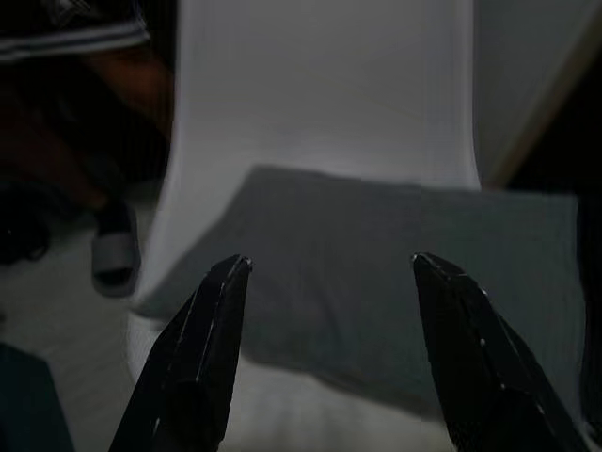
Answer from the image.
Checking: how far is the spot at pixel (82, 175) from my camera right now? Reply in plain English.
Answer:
The z-distance from the camera to the spot at pixel (82, 175) is 85.1 centimeters.
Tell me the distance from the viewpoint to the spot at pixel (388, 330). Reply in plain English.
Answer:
The estimated depth of the spot at pixel (388, 330) from the camera is 32.5 centimeters.
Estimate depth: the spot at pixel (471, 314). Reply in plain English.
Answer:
From the viewpoint of this photo, the spot at pixel (471, 314) is 8.0 centimeters away.
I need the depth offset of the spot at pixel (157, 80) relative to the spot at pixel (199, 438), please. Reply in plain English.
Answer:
The depth gap between the spot at pixel (199, 438) and the farther spot at pixel (157, 80) is 53.8 centimeters.
